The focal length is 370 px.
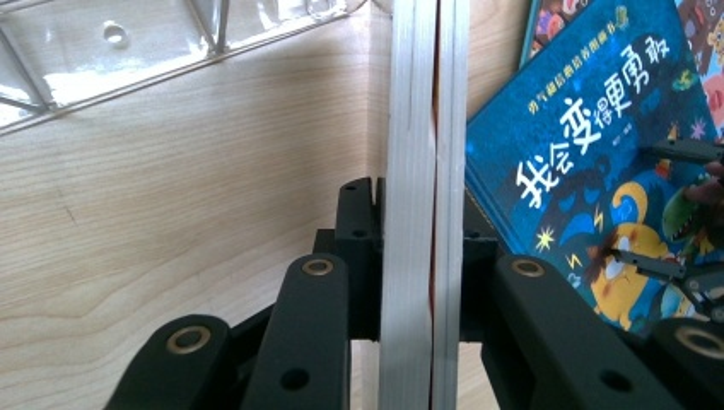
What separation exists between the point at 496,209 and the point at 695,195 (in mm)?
205

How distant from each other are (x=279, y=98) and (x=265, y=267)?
9.6 centimetres

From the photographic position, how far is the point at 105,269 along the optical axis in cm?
18.4

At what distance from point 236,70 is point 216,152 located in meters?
0.044

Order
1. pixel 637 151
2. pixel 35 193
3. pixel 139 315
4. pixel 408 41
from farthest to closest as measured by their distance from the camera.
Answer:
1. pixel 637 151
2. pixel 139 315
3. pixel 35 193
4. pixel 408 41

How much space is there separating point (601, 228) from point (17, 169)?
352mm

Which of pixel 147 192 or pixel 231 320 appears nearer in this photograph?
pixel 147 192

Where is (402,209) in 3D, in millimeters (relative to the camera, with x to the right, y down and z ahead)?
(8, 1, 72)

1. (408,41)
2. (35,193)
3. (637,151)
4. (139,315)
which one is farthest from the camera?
(637,151)

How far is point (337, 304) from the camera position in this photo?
6.5cm

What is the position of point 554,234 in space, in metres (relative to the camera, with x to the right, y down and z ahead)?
(0.133, 0.021, 0.255)

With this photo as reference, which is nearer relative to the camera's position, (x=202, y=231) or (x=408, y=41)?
(x=408, y=41)

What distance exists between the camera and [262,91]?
0.654 feet

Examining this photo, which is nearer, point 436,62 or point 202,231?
point 436,62

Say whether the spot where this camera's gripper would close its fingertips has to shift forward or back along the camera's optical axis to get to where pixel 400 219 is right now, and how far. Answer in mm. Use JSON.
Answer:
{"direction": "back", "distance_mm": 39}

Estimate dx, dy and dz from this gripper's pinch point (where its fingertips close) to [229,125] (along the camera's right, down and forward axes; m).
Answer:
(-0.080, -0.044, 0.084)

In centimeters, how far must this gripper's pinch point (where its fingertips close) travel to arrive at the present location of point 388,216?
4.0

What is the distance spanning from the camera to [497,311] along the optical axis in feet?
0.252

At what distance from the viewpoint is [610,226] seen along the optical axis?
0.905 feet

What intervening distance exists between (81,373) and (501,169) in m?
0.257

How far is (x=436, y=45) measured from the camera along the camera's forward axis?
0.072 metres

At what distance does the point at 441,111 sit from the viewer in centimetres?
7.2

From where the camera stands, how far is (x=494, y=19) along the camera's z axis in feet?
0.808

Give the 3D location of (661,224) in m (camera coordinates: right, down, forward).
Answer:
(0.244, 0.016, 0.299)

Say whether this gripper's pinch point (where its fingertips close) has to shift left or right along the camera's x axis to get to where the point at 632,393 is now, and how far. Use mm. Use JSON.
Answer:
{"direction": "right", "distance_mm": 24}

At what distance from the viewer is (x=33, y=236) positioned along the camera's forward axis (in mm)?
172
